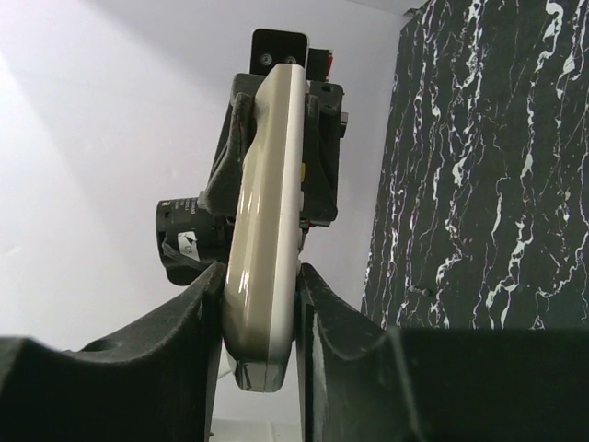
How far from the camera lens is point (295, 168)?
0.14m

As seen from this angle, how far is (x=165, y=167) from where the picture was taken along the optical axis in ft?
2.47

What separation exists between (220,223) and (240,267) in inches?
7.63

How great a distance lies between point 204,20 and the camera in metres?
0.77

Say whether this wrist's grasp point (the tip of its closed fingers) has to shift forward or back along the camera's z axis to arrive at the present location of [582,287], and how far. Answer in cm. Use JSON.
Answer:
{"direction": "forward", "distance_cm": 22.8}

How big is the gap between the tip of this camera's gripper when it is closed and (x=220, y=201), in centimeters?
7.6

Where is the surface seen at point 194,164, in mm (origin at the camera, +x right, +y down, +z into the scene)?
(-194, -109, 767)

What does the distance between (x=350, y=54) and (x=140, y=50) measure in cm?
42.2

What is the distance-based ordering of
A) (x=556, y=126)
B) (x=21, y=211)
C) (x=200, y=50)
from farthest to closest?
(x=200, y=50) → (x=21, y=211) → (x=556, y=126)

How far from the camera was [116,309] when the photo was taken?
2.398 feet

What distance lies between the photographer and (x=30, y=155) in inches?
27.43

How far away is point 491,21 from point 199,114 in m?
0.51

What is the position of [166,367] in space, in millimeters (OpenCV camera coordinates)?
(-21, 24, 64)

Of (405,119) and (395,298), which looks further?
(405,119)

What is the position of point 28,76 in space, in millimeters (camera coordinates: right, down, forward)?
(-477, -259, 696)

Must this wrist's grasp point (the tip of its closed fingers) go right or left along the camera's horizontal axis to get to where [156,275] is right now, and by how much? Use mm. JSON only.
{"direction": "left", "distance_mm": 249}

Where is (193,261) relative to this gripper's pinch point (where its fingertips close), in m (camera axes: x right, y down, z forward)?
(-0.066, 0.012, 0.163)

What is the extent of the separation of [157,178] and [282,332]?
70.3 cm

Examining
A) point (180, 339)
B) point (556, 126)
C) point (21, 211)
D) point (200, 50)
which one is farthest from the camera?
point (200, 50)

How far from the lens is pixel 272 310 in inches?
4.16

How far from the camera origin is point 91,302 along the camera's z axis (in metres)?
0.72

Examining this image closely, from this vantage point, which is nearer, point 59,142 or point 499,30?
point 499,30

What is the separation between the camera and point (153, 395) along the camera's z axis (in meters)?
0.06

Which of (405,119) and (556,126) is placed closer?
(556,126)

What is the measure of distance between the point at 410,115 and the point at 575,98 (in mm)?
351

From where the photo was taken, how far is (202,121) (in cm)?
77.1
